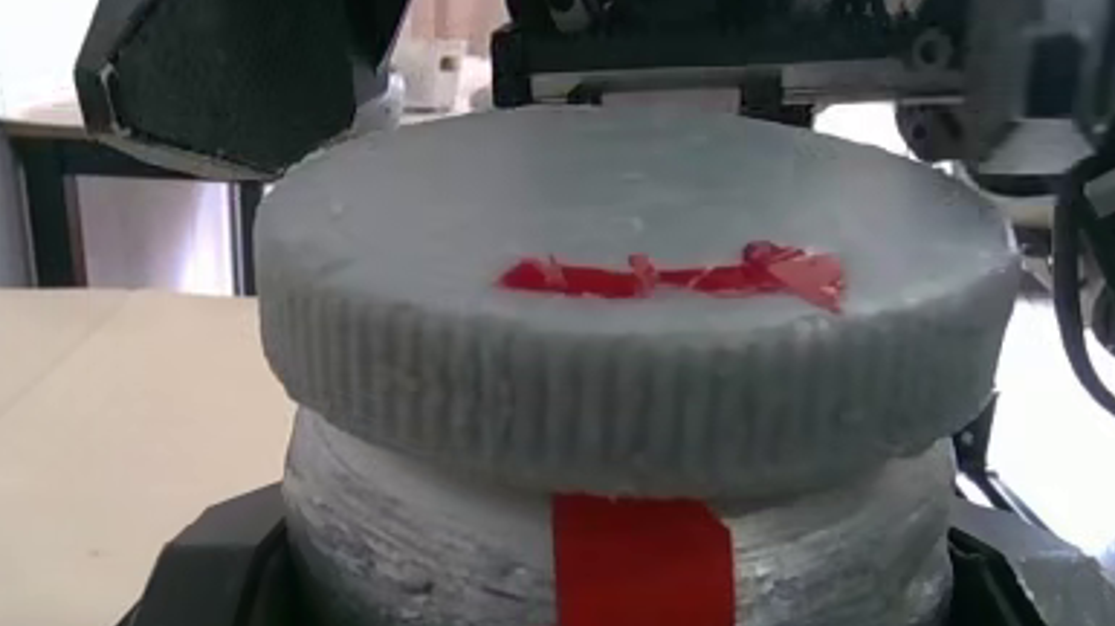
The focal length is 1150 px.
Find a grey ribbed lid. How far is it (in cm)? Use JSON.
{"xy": [673, 392], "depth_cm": 5.9}
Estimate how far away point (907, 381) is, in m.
0.062
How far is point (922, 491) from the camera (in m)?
0.070
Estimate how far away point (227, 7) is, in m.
0.116
